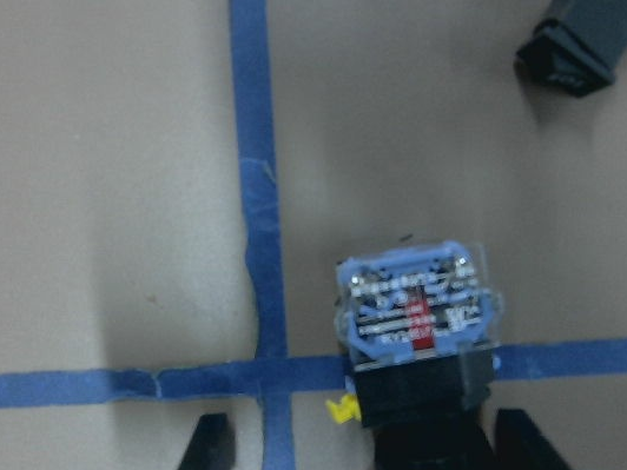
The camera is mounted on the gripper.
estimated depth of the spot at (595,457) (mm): 150
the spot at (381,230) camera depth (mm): 146
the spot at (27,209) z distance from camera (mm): 147
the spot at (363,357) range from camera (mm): 132
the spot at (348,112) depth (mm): 144
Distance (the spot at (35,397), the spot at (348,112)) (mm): 115
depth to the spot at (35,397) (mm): 150
